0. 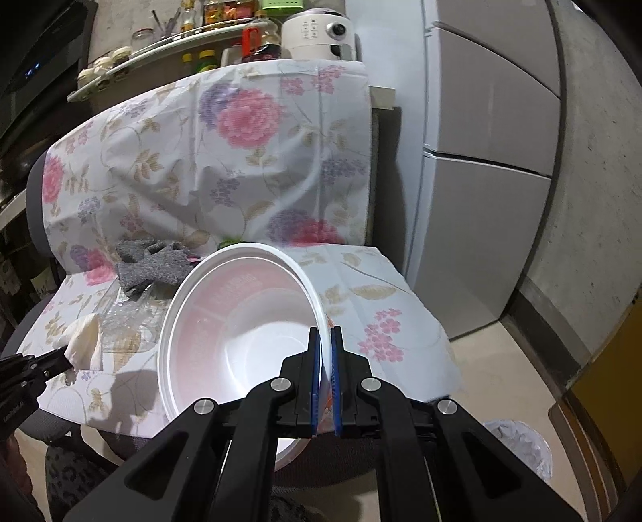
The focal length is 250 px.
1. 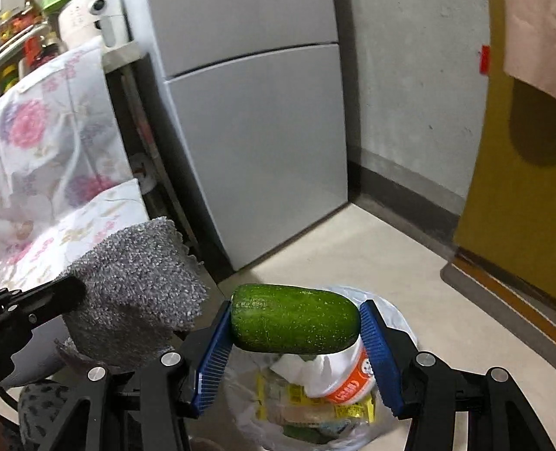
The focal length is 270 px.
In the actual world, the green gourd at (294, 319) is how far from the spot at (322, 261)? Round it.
approximately 74 cm
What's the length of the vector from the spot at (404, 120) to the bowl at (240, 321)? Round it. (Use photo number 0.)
approximately 52 cm
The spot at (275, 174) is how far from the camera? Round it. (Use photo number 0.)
approximately 38 cm
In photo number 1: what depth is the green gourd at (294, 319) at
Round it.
approximately 11 cm
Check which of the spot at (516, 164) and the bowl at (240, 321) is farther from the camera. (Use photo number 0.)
the spot at (516, 164)
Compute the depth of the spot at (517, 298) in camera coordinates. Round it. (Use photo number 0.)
approximately 78 cm
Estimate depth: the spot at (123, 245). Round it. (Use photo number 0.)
approximately 36 cm
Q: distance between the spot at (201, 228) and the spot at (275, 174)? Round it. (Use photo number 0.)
approximately 17 cm
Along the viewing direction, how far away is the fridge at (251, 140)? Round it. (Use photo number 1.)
approximately 65 cm
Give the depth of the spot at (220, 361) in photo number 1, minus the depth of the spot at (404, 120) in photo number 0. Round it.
-36 cm
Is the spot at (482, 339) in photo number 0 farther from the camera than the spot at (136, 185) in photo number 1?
yes
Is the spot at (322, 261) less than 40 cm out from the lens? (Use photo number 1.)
no
